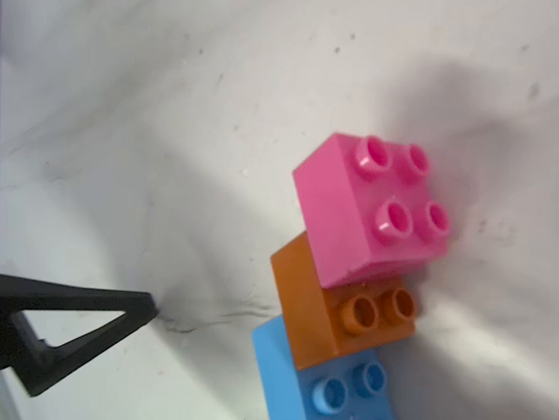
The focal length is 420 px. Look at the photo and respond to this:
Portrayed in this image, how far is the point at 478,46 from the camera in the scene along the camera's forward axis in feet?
0.347

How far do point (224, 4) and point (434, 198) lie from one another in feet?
0.416

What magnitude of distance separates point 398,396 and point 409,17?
0.109 m

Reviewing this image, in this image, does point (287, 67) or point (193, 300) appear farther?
point (193, 300)

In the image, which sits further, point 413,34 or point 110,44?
point 110,44

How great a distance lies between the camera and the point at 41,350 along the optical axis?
24.7cm

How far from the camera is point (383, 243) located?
98 mm

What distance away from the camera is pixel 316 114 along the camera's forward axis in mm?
152

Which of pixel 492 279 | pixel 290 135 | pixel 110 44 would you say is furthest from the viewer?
pixel 110 44

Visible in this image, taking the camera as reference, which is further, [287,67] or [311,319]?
[287,67]

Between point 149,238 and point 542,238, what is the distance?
21.1cm

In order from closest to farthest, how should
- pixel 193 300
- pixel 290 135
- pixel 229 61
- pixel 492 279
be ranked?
pixel 492 279, pixel 290 135, pixel 229 61, pixel 193 300

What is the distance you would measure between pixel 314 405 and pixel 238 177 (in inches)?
3.93

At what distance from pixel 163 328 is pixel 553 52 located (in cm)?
22.3

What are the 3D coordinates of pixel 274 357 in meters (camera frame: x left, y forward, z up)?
(0.001, 0.127, -0.041)

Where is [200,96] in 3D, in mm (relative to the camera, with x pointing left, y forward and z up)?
(34, 210, 48)

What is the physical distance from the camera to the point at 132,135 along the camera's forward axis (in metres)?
0.268

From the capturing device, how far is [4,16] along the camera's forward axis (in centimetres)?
47.8

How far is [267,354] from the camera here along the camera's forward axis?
130 millimetres

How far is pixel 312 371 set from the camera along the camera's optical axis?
0.391 feet

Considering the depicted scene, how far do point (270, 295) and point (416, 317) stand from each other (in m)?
0.069

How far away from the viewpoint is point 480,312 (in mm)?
108

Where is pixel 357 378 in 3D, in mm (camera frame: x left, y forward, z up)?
(-24, 123, -47)
